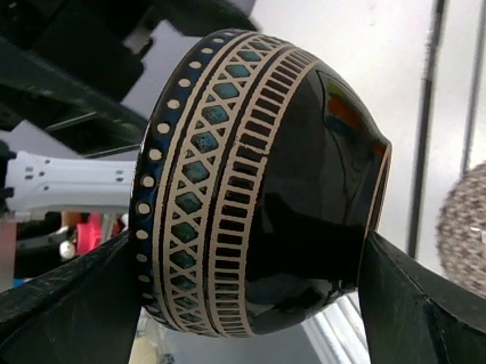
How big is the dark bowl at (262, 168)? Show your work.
Physical span ~ 9.2 cm
Edge pixels: (221, 336), (293, 46)
Apparent span = sqrt((293 - 221)**2 + (336 - 46)**2) = 299 px
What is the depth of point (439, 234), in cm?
30.1
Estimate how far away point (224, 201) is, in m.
0.11
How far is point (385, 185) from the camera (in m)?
0.14
